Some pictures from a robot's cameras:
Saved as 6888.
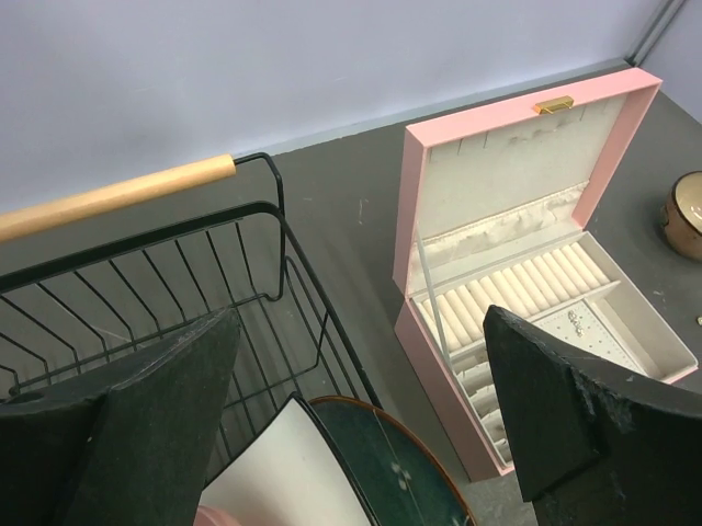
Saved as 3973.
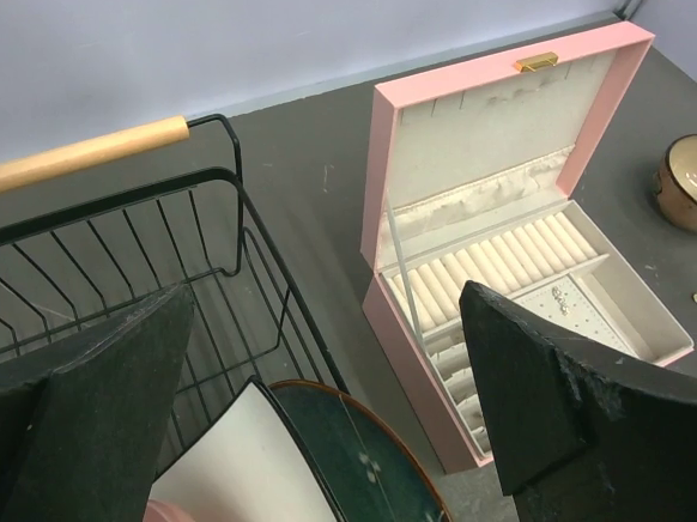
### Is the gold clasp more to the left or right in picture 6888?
right

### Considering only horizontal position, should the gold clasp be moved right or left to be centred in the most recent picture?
left

